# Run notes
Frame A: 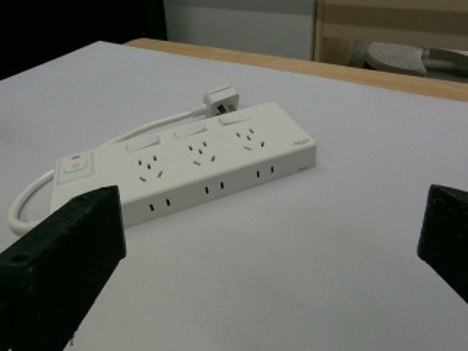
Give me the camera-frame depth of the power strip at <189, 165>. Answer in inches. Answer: 10.1 inches
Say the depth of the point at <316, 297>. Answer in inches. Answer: 7.3 inches
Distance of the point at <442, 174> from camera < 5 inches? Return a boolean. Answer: False
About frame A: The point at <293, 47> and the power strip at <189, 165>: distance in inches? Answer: 56.6 inches
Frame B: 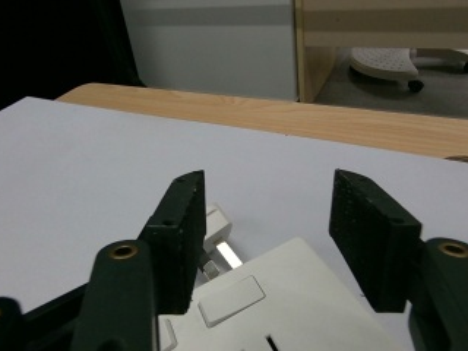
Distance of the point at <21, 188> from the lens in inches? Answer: 11.6 inches
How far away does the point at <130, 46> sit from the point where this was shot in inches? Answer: 63.0 inches
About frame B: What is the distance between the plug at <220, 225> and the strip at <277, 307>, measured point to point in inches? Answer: 2.1 inches
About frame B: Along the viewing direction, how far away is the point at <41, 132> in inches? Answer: 14.8 inches
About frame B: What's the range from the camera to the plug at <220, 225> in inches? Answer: 7.0 inches
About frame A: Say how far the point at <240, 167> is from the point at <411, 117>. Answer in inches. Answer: 7.8 inches
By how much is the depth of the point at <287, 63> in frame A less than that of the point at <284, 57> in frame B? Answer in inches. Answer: 33.2 inches
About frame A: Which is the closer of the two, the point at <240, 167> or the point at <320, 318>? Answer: The point at <320, 318>
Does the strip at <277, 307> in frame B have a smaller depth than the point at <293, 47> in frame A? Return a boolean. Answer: True
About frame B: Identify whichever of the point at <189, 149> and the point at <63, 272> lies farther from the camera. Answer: The point at <189, 149>
